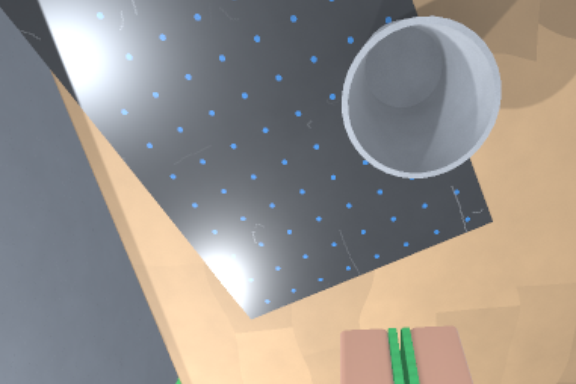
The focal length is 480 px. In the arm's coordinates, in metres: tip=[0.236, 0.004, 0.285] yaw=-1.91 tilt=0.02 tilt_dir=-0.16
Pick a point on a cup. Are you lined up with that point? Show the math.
Cup: pixel (421, 97)
Spot straight below the gripper: (364, 108)
Gap right in the image ≈ 0.037 m
Gap up in the image ≈ -0.005 m (measured in the arm's xy plane; from this camera angle, the point appears above the landing spot)
Image right, in the arm's axes = (cos(yaw), sin(yaw)) = (cos(-1.91), sin(-1.91)) = (-0.333, -0.943)
Image up, in the arm's axes = (-sin(yaw), cos(yaw)) = (0.943, -0.333)
Move = gap right * image right + gap up * image up = 0.037 * (-0.333, -0.943) + (-0.005) * (0.943, -0.333) = (-0.017, -0.033) m
New position = tip + move = (0.236, 0.004) + (-0.017, -0.033) = (0.219, -0.029) m
Length of the move = sqrt((-0.017)^2 + (-0.033)^2) = 0.037 m
Lined up (within 0.02 m)? 0.037 >= 0.02, so no
